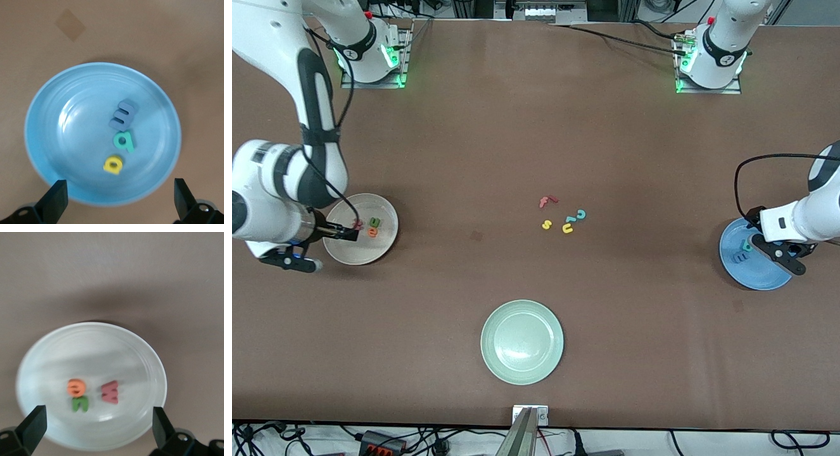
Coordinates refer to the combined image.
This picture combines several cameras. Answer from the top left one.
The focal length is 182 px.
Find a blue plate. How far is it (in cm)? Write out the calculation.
Position in the image: (70, 126)
Endpoints: (24, 134), (180, 134)
Size in the image = 180 − 24 = 156 px
Real size ≈ 19.6 cm
Distance from the camera = focal length × real size / size in the image = 182 × 19.6 / 156 = 22.9 cm
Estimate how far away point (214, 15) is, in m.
0.217
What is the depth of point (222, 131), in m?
0.258
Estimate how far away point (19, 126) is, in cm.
24.9
